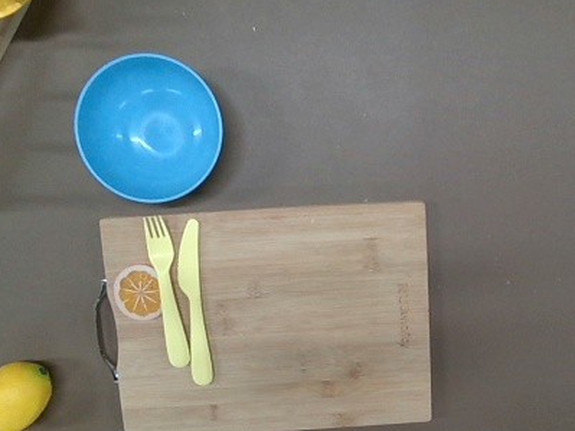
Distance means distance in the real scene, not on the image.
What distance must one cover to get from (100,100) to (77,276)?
185 millimetres

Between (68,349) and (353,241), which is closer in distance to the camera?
(353,241)

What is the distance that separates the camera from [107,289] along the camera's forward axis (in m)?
0.587

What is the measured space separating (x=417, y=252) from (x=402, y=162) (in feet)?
0.310

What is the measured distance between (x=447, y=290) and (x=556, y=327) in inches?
5.05

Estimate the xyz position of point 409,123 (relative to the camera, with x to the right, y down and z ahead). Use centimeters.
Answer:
(12.6, -9.4, 56.6)

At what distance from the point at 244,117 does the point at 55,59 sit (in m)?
0.194

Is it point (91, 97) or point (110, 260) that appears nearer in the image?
point (91, 97)

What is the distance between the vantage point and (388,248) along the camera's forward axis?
562 mm

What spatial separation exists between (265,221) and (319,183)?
67mm

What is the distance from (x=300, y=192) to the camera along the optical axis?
0.579 m

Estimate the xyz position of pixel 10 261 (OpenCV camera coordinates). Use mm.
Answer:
(-284, 49, 608)

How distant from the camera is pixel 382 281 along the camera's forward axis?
22.26 inches

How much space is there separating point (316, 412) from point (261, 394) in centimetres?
6.1

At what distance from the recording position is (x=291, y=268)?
0.572 m

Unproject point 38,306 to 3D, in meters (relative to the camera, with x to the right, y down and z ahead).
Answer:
(-0.259, 0.096, 0.610)

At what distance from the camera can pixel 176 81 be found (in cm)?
55.3

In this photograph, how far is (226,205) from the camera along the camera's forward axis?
58.6cm

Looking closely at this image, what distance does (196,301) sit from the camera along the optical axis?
580 millimetres

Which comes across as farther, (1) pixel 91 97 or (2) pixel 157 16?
(2) pixel 157 16

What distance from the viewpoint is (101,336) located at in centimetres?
60.5
